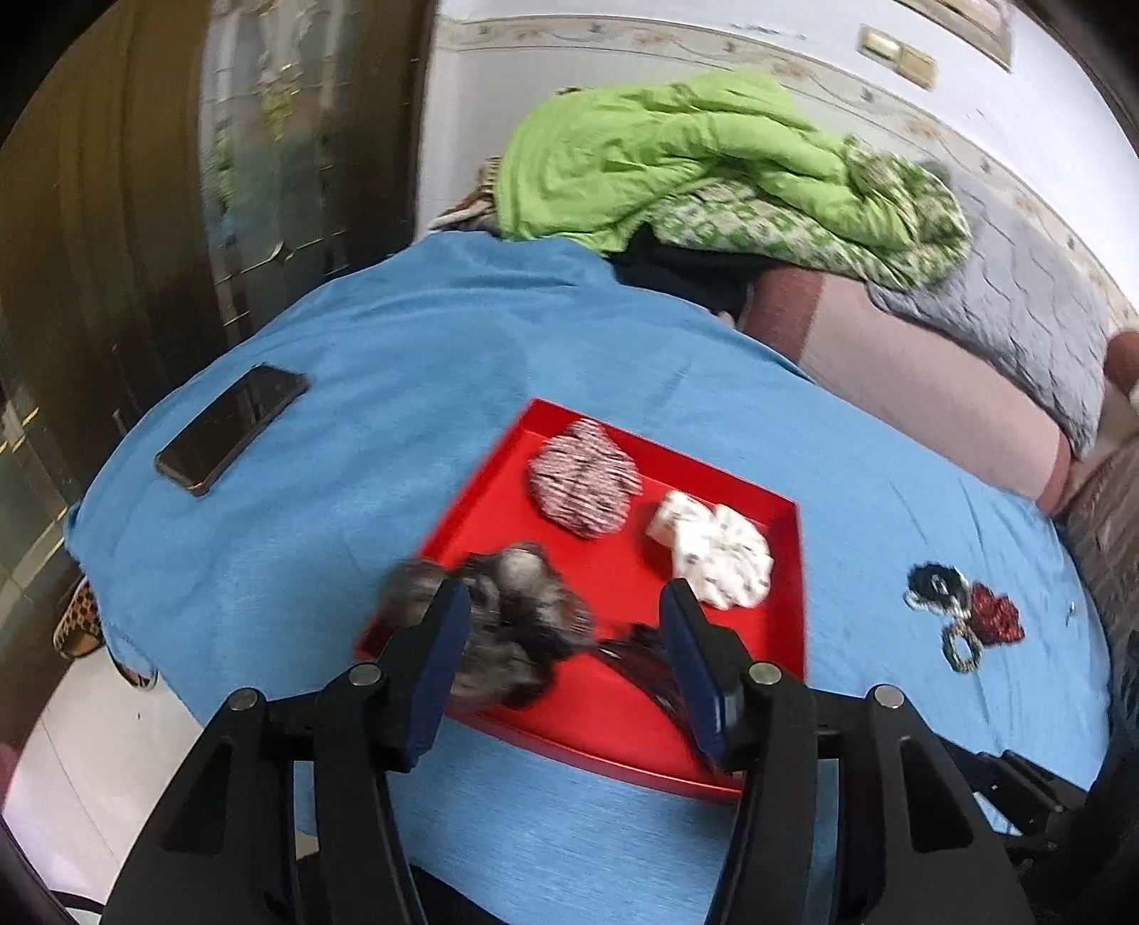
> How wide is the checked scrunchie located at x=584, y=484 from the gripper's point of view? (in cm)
8 cm
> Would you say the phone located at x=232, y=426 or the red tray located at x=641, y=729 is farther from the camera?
the phone
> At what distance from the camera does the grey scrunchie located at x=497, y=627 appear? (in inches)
7 in
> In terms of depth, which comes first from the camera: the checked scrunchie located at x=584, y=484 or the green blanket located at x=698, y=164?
the checked scrunchie
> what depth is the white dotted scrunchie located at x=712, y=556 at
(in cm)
27 cm
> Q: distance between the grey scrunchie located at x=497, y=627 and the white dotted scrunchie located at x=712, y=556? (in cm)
15 cm
